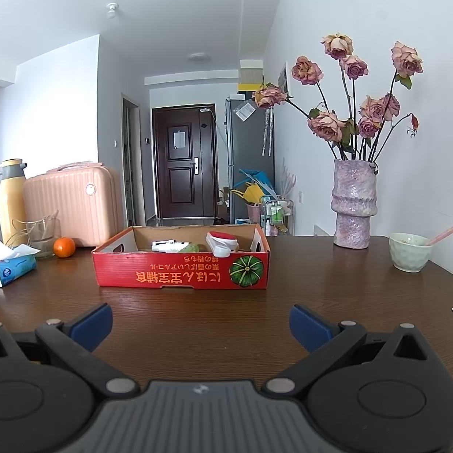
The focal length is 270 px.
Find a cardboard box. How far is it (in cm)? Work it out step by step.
Location: (120, 262)
Endpoints: (92, 256), (269, 256)
Apparent span = 269 − 92 = 177 px
Physical span ≈ 32.5 cm
Depth = focal length × physical span / apparent span = 270 × 32.5 / 177 = 49.6 cm
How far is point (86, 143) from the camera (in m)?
2.758
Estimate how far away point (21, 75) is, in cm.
255.7
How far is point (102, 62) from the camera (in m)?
2.613
